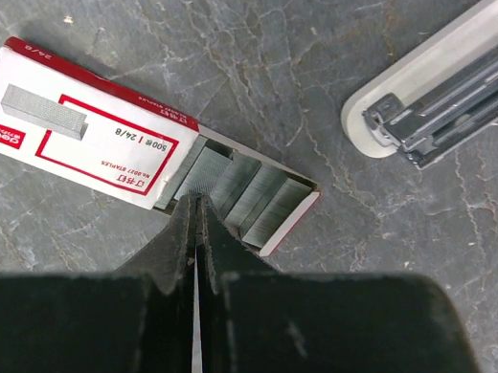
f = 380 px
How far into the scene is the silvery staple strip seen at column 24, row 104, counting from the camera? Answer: 4.7 in
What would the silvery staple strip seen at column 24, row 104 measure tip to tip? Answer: 1.1 in
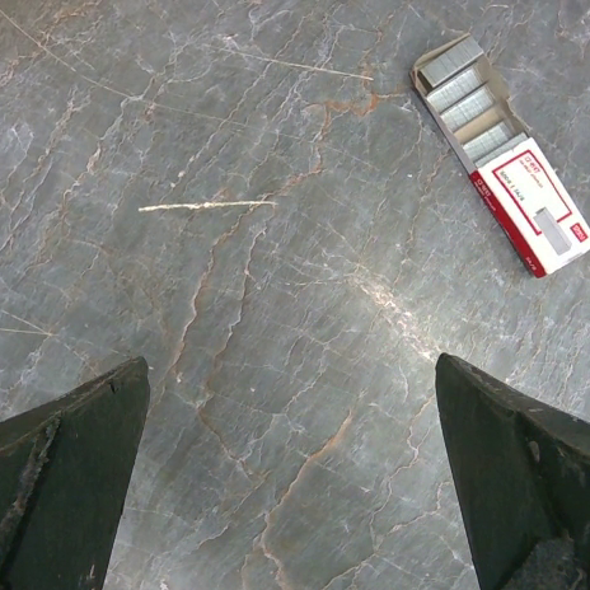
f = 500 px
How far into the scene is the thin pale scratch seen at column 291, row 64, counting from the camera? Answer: 10.5 in
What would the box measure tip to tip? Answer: 5.3 in
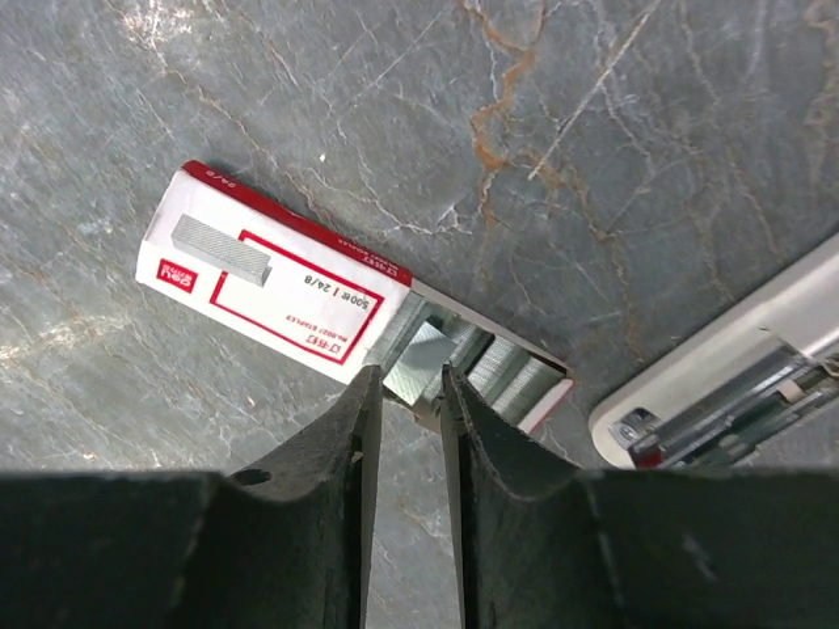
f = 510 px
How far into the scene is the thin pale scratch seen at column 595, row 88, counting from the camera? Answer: 5.1 in
